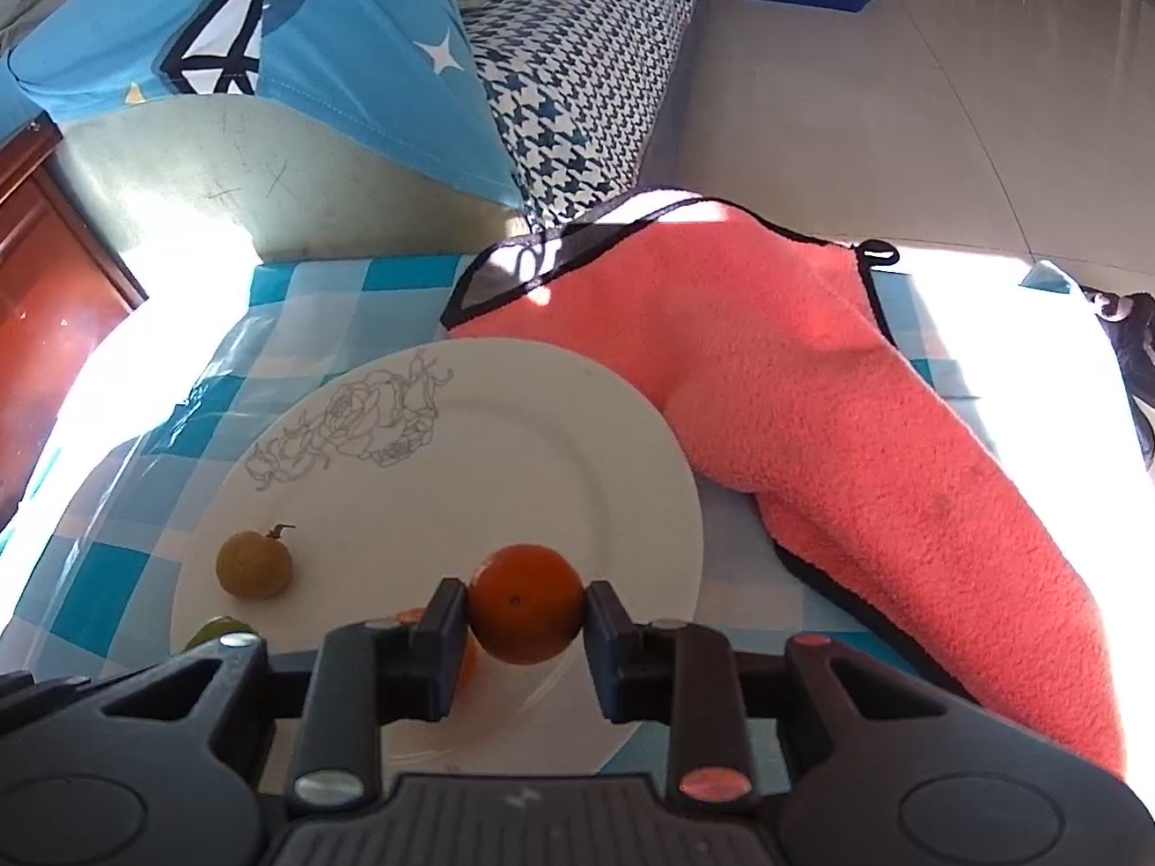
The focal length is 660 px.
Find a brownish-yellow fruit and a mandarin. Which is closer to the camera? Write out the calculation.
Brownish-yellow fruit: pixel (255, 565), depth ≈ 23.2 cm
Mandarin: pixel (528, 603), depth ≈ 13.7 cm
Compare the depths: 13.7 < 23.2
Answer: mandarin
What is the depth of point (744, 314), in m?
0.225
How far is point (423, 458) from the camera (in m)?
0.264
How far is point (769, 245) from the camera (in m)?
0.238
